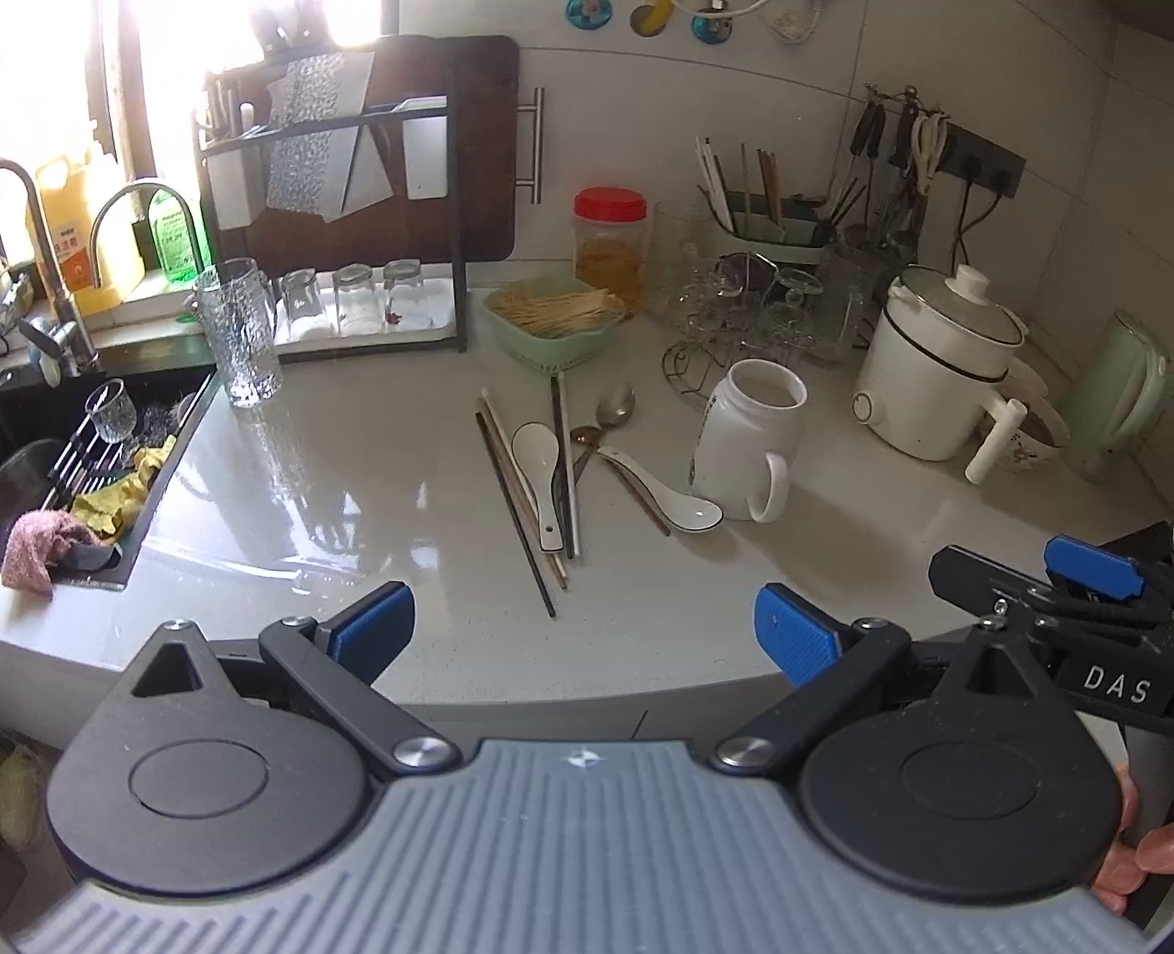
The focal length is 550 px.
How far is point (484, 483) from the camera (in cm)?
49.9
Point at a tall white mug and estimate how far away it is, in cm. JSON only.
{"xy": [753, 441], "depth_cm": 42.5}
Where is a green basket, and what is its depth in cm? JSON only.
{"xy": [551, 323], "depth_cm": 60.1}
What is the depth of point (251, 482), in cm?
47.6
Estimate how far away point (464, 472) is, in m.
0.508
